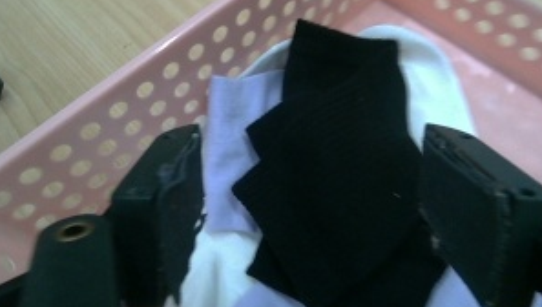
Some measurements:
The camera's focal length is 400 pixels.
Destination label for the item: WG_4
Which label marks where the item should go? WG_4
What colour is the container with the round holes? Pink
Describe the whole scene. A pink basket with rows of round holes sits on a light wood-look surface. Inside it, folded black ribbed fabric lies on top of lavender and white fabric. Two dark gripper jaws reach in from the left and right.
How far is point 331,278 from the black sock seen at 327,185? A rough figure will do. Best guess: 4 centimeters.
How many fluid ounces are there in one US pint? There are 16 US fluid ounces in one US pint.
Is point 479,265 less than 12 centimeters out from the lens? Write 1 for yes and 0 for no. 1
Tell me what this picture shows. Dark gripper jaws are positioned over black, lavender and white fabric items in a pink basket with round holes.
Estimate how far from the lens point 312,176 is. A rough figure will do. Close to 18 centimeters.
